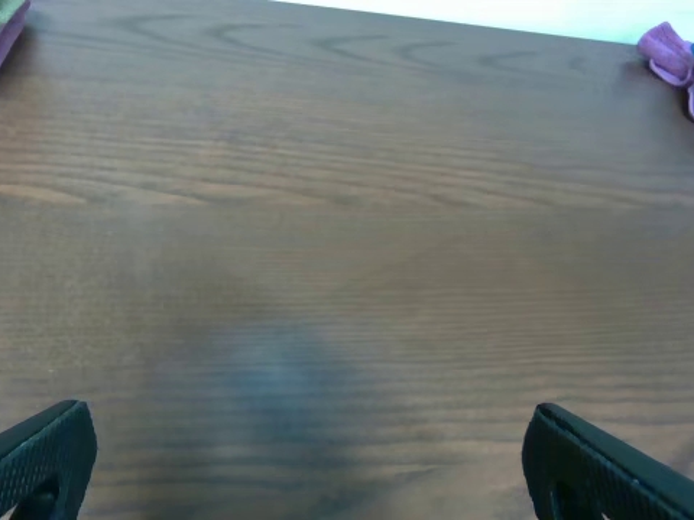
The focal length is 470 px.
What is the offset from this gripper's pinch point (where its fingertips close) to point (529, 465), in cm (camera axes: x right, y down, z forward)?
(4.6, 0.7, 0.2)

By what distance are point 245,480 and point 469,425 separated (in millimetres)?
117

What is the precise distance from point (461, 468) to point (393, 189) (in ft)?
0.661

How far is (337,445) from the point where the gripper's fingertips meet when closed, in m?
0.138

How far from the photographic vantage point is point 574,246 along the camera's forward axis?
1.205 feet

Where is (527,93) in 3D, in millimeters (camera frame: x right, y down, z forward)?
(195, -183, 530)

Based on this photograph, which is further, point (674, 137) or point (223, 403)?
point (674, 137)

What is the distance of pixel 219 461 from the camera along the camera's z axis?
0.664ft

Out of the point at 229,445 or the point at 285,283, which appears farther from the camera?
the point at 285,283

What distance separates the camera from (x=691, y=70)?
63.2cm

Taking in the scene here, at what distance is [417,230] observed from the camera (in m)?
0.335

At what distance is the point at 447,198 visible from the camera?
1.208 ft

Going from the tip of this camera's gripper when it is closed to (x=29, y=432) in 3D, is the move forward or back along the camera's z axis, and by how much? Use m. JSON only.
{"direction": "back", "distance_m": 0.023}

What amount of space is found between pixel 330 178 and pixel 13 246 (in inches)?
8.22

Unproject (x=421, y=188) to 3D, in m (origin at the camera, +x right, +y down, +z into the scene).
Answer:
(0.056, -0.055, 0.369)

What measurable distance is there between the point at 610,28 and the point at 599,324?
1.869 ft

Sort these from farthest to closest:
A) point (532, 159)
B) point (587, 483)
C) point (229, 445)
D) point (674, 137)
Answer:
point (674, 137) > point (532, 159) > point (229, 445) > point (587, 483)

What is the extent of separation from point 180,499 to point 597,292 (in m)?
0.296

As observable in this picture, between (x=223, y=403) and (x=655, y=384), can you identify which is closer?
(x=223, y=403)

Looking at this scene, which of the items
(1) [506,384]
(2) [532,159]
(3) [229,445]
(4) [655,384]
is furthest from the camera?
(2) [532,159]

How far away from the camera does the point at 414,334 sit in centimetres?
27.5

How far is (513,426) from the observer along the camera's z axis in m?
0.253

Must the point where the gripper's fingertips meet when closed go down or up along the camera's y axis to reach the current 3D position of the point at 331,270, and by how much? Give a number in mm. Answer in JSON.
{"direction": "up", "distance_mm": 27}

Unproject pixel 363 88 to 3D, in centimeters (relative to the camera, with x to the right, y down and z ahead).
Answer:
(1.5, -16.4, 45.1)

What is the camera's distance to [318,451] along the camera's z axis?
0.217 m

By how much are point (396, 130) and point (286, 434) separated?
0.935ft

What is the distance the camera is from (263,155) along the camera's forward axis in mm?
349
